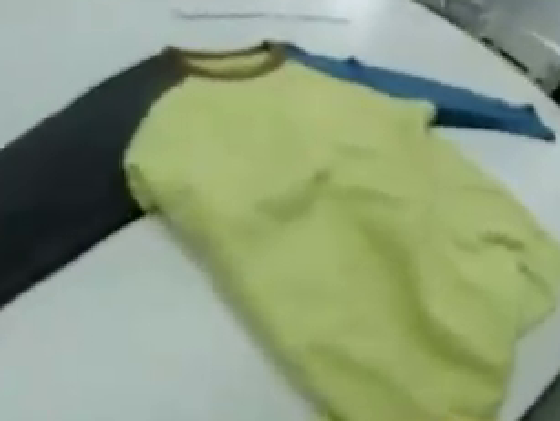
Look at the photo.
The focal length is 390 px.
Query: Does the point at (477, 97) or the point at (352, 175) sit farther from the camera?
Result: The point at (477, 97).
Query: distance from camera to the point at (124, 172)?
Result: 9.5 inches.
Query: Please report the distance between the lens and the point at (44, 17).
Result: 18.1 inches.
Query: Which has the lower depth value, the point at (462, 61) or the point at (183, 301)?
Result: The point at (183, 301).
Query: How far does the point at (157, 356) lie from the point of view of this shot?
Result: 6.6 inches.
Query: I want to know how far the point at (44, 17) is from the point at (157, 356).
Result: 22.1 inches.
